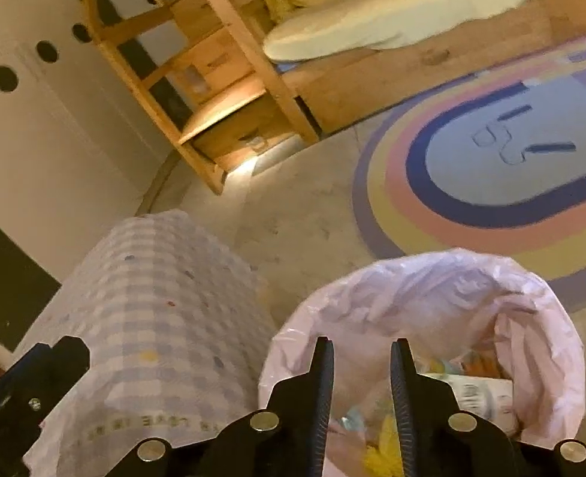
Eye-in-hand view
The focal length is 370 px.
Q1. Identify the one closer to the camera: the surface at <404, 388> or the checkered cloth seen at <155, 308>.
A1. The surface at <404, 388> is nearer the lens.

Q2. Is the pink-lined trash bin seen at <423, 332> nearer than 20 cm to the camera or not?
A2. No.

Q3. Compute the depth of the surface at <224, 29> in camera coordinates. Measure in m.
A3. 1.37 m, roughly.

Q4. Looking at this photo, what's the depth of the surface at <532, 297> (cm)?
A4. The depth is 25 cm.

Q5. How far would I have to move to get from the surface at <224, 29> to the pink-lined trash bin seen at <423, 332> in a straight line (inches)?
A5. Best guess: 58 in.

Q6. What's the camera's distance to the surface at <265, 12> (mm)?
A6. Depth: 1604 mm.

